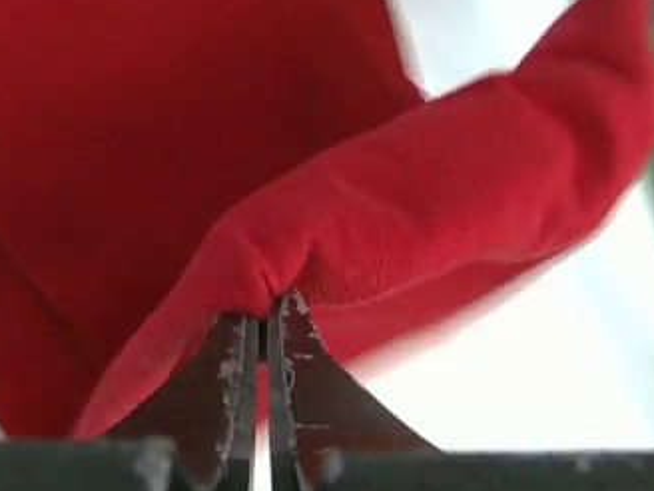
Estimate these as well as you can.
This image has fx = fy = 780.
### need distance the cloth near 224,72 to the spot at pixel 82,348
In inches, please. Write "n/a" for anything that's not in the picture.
4.7

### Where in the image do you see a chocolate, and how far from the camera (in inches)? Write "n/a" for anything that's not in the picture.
n/a

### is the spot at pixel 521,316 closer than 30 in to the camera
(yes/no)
yes

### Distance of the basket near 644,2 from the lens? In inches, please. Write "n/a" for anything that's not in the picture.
n/a

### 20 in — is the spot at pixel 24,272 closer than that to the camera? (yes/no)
yes

